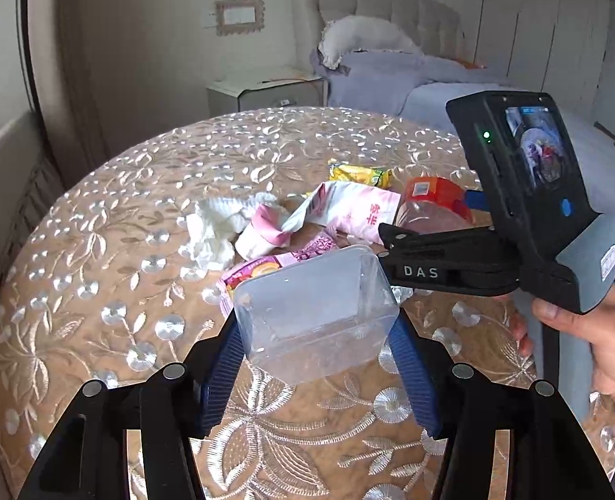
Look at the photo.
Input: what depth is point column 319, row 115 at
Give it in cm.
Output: 52.4 centimeters
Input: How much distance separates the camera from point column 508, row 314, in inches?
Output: 8.2 inches
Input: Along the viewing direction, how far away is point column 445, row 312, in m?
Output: 0.214 meters
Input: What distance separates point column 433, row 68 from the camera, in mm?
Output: 1259 millimeters
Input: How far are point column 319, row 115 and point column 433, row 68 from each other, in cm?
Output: 121.5 centimeters
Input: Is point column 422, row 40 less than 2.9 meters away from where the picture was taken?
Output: Yep
